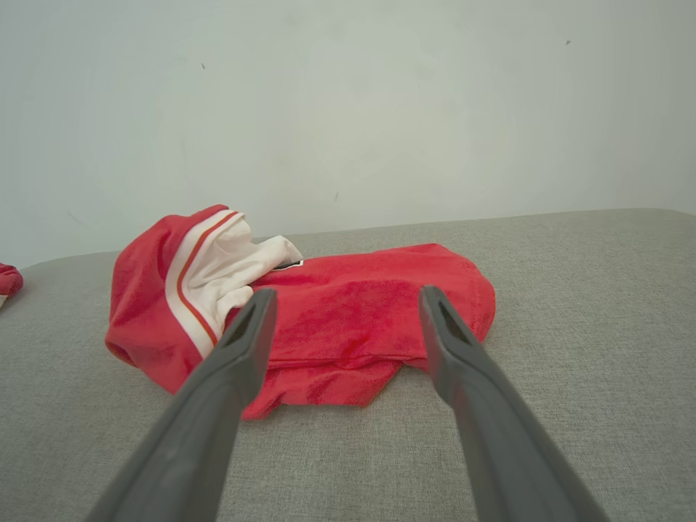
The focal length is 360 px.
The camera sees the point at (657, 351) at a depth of 22.0 centimetres.
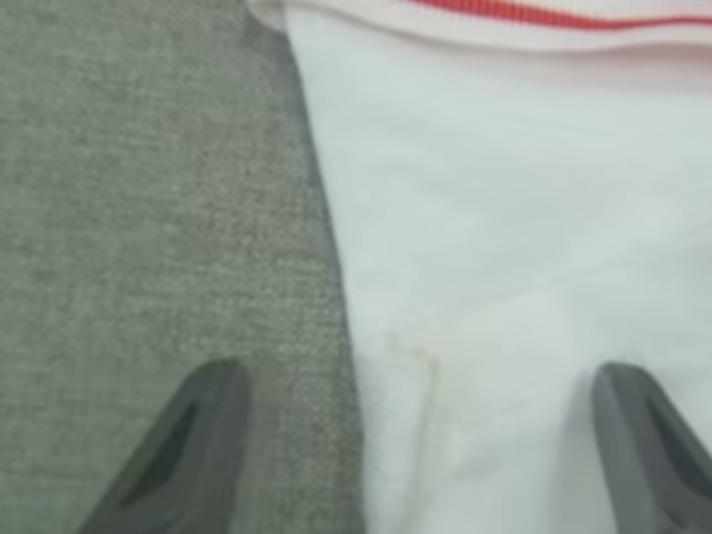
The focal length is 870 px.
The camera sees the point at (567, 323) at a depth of 11.0 centimetres.
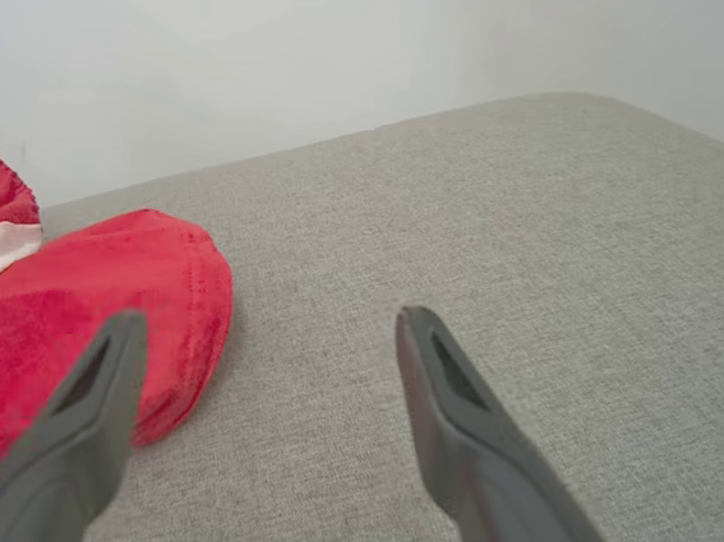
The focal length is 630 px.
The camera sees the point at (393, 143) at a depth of 45.8 centimetres.
